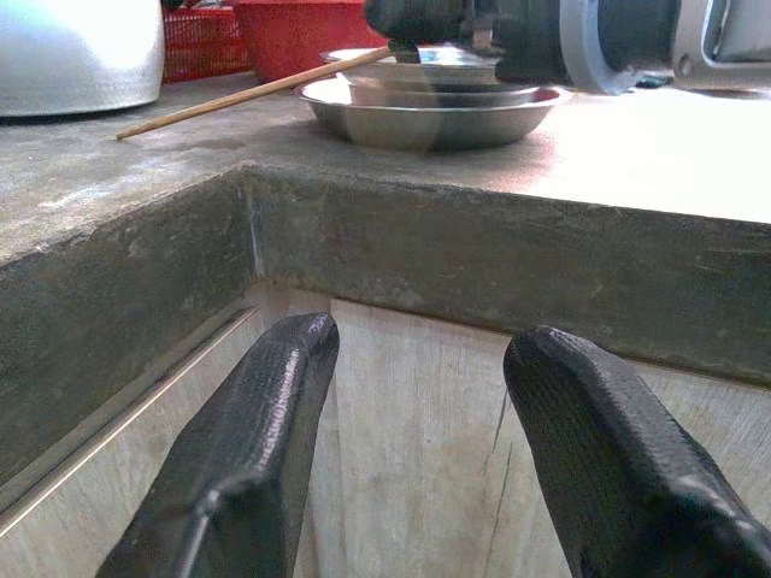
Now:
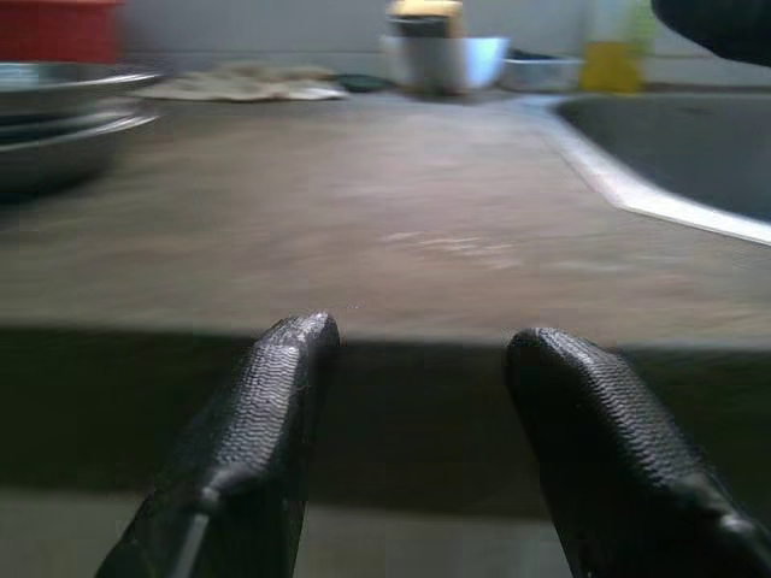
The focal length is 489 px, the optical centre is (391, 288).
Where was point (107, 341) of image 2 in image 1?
[695, 227]
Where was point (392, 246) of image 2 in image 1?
out of view
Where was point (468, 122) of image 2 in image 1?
out of view
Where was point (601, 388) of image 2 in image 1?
on the gripper
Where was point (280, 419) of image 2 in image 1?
on the gripper
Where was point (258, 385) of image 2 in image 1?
on the gripper
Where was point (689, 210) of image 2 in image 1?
out of view
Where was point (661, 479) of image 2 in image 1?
on the gripper
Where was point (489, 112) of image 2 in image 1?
out of view
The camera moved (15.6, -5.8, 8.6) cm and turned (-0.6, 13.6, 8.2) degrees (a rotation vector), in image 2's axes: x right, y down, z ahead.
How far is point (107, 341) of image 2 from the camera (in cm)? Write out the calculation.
Same point in image 1: (695, 227)
Lens distortion: small
Corrected for the turn = (695, 227) rotated by (0.6, -13.6, -8.2) degrees = (543, 198)
Parallax in x = 543 − 107 = 436 px
Pixels from centre = 543 − 391 = 152 px
Depth = (focal length × move right − pixels from centre × move ahead) ÷ parallax = (489 × 15.6 − 152 × 8.6) ÷ 436 = (7628.4 − 1307.2) ÷ 436 = 6321.2 ÷ 436 = 14.5 cm
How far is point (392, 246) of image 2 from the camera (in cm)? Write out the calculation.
Same point in image 1: out of view, so can't triangulate
Estimated depth ≈ 18.9 cm
